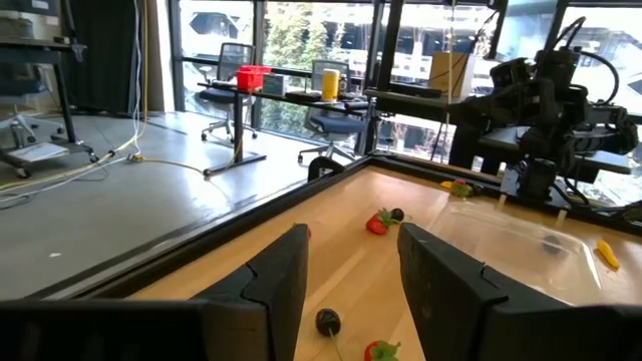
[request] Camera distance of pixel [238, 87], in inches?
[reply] roughly 93.3in
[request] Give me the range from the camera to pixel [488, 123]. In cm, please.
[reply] roughly 93.6cm
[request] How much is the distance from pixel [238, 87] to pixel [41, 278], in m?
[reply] roughly 1.597m
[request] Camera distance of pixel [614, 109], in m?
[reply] roughly 0.597m
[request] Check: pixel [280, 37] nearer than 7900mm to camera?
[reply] yes
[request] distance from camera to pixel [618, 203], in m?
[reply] roughly 0.648m
